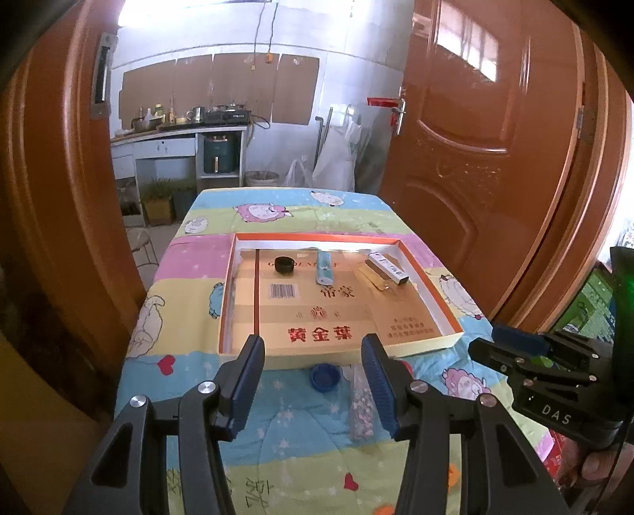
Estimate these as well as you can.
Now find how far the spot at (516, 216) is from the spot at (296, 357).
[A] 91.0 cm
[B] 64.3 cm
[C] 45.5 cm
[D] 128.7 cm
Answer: B
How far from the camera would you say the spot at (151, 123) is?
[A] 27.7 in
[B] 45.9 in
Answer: B
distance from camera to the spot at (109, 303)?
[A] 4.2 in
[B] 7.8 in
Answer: B
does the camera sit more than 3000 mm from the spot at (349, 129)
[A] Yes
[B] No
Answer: B
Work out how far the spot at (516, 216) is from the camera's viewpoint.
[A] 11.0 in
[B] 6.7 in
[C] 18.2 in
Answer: C
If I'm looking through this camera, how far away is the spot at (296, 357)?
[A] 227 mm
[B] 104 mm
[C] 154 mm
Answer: A
